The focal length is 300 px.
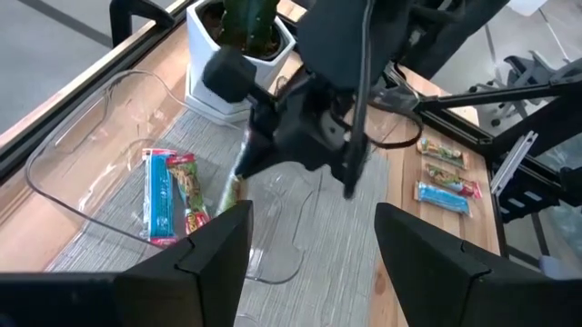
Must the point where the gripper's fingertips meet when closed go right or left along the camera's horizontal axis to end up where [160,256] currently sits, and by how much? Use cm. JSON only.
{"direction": "left", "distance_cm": 4.0}

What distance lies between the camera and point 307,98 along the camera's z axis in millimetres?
245

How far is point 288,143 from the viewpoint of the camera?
9.30 inches

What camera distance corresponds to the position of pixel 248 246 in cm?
9.7

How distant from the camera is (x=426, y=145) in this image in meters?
0.633

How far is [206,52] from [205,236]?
0.334 meters

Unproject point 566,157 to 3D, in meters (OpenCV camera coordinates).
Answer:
(2.146, -0.071, 2.284)

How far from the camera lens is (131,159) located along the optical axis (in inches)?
15.20

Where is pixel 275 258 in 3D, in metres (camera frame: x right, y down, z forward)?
(-0.023, 0.122, 0.389)

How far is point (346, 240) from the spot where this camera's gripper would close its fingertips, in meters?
0.354

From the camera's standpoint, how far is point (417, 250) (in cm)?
7.7

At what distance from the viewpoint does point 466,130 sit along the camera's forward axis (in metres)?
0.719

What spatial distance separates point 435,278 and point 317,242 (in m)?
0.364

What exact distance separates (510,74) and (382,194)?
2.868m

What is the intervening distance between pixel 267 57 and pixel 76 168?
0.276m

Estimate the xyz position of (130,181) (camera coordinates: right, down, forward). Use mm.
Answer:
(-207, 19, 372)

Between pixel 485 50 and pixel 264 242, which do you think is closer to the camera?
pixel 264 242

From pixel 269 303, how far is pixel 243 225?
1.008ft

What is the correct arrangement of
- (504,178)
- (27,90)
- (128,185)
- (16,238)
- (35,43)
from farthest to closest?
(35,43), (27,90), (504,178), (128,185), (16,238)

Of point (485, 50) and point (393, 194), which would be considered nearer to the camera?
point (393, 194)

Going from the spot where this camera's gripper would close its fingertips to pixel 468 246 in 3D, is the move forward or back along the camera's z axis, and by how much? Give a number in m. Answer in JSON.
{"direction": "back", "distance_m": 0.039}

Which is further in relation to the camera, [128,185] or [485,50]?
[485,50]

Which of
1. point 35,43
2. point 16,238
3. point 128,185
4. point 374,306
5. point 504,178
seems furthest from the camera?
point 35,43

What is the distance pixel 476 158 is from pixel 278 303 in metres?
0.603

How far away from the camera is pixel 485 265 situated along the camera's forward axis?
2.44 inches

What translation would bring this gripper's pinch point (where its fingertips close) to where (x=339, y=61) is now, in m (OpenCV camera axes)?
(0.020, -0.087, 0.081)

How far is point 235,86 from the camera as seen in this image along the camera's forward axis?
0.256 metres
